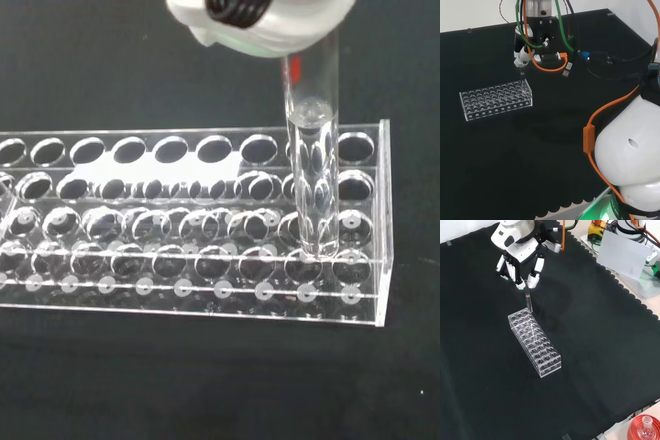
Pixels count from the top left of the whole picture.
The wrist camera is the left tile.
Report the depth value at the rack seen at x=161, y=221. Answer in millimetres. 313 millimetres or so.
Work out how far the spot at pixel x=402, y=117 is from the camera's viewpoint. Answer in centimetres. 37.7 centimetres.
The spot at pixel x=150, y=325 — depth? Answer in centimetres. 32.3 centimetres from the camera.
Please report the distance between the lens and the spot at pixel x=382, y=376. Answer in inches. Looks like 11.2 inches.
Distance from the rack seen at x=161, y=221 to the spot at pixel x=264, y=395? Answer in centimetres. Around 10.8 centimetres, point to point.
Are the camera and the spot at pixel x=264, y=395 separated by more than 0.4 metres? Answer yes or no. No
